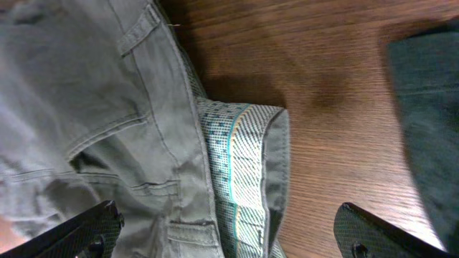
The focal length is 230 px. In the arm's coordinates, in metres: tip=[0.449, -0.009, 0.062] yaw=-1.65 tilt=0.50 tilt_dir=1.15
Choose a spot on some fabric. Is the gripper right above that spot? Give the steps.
Fabric: pixel (113, 127)
Going straight down, the gripper lands at: (259, 176)
Gap right in the picture ≈ -0.114 m
Gap up in the picture ≈ 0.013 m
Picture right, in the arm's axes = (cos(yaw), sin(yaw)) = (cos(-1.65), sin(-1.65)) = (-0.079, -0.997)
Picture up, in the arm's axes = (-sin(yaw), cos(yaw)) = (0.997, -0.079)
Move = gap right · picture right + gap up · picture up = -0.114 · (-0.079, -0.997) + 0.013 · (0.997, -0.079) = (0.022, 0.113) m
Goal = tip + move = (0.449, -0.009) + (0.022, 0.113) = (0.471, 0.104) m
Distance to move = √(0.022² + 0.113²) = 0.115 m
Lined up (within 0.02 m)? 0.115 ≥ 0.02, so no
